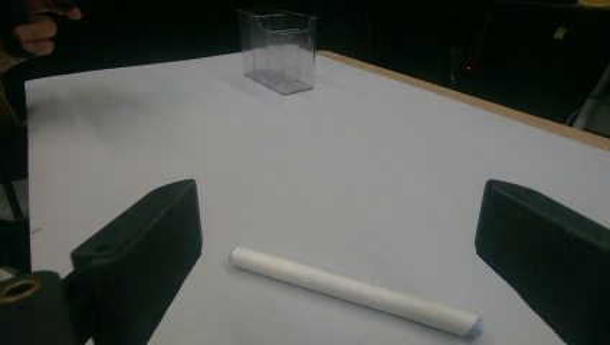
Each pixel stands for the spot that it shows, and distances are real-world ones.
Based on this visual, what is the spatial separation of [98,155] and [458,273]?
1.072 feet

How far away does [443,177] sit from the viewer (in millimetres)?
294

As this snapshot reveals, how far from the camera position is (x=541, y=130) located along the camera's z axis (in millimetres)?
391

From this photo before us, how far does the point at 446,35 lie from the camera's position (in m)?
1.69

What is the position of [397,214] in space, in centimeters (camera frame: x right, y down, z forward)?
(7.3, 3.4, 24.6)

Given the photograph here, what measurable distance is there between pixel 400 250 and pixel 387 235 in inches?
0.64

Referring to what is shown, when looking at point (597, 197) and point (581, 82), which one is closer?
point (597, 197)

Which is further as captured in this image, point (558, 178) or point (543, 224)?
point (558, 178)

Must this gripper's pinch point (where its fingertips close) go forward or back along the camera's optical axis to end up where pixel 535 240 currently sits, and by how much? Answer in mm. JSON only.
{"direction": "back", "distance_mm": 39}

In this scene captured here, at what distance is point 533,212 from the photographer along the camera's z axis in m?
0.07

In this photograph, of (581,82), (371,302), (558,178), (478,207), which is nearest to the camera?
(371,302)

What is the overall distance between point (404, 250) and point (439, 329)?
0.06 metres

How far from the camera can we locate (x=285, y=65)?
1.472 feet

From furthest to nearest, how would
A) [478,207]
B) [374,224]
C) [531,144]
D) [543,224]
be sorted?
[531,144], [478,207], [374,224], [543,224]

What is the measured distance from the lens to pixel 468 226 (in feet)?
0.78

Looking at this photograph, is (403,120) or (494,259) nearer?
(494,259)

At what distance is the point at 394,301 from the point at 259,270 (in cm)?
8.0

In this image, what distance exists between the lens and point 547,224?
0.07 m

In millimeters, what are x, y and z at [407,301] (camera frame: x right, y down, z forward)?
(56, 70, 169)

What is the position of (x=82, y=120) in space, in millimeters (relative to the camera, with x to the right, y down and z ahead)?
(-265, -62, 370)

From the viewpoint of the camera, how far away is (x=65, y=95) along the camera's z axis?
0.43 m

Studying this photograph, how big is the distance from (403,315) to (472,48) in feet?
7.01

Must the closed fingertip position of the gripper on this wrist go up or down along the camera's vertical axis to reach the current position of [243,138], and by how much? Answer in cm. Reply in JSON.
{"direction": "up", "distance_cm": 4.3}

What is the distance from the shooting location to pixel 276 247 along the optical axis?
0.21 metres

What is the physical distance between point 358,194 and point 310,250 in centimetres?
7.7

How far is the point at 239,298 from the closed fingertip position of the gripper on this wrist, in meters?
0.10

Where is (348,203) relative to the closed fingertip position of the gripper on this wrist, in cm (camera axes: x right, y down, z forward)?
(2.7, 1.9, 14.4)
